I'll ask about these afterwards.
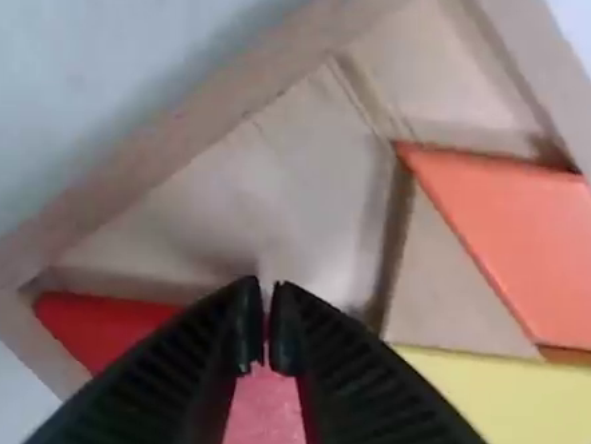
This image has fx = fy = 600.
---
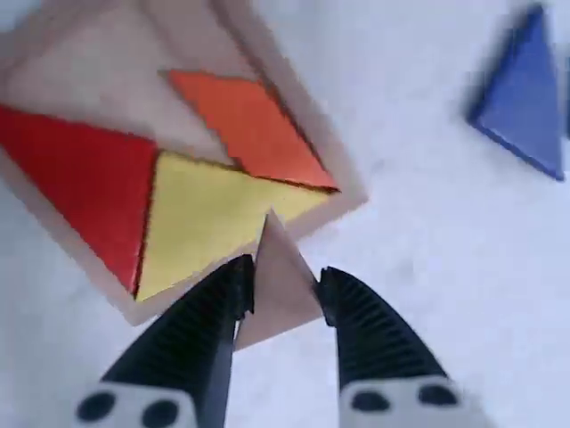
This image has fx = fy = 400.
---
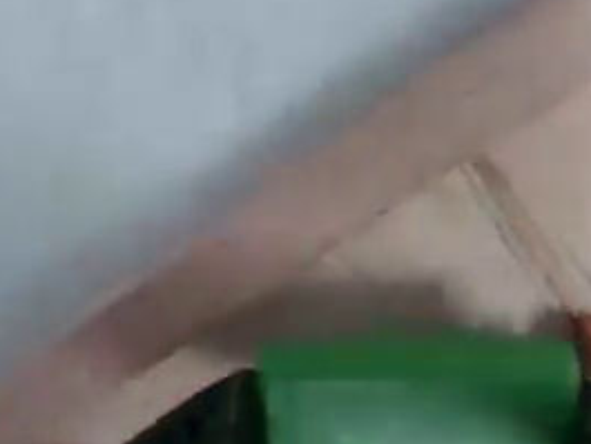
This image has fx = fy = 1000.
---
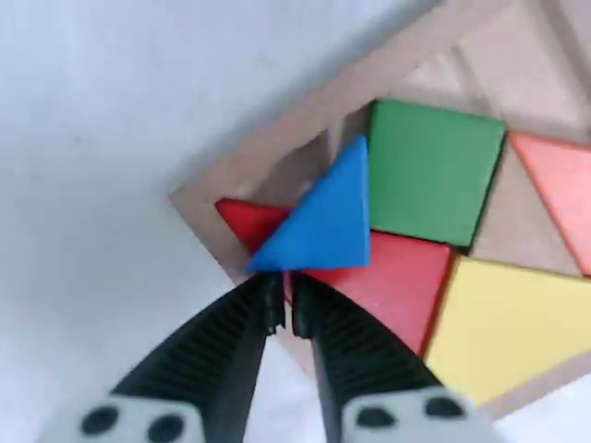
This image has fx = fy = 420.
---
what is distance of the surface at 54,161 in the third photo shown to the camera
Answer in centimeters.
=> 12.4 cm.
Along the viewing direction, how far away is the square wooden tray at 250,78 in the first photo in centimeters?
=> 10.6 cm.
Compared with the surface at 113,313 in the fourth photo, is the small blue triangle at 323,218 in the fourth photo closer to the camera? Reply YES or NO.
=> YES.
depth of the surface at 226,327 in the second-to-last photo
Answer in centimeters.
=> 12.4 cm.
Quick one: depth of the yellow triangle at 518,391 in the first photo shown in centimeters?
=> 12.4 cm.
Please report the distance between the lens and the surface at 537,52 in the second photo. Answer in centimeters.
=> 15.1 cm.
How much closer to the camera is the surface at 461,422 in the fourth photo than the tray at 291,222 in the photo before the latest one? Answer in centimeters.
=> 4.6 cm.
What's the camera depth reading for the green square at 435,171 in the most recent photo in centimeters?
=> 11.0 cm.
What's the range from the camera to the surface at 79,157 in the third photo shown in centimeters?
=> 12.4 cm.
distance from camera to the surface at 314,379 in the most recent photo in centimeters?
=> 13.1 cm.
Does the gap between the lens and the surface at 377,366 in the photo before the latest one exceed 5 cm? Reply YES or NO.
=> YES.
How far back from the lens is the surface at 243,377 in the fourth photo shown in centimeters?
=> 10.0 cm.
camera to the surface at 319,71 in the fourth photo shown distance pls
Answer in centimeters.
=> 11.2 cm.
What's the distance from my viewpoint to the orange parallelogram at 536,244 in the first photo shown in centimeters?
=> 11.4 cm.
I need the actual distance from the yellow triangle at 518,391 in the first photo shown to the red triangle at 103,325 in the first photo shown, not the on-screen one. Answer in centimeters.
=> 8.4 cm.
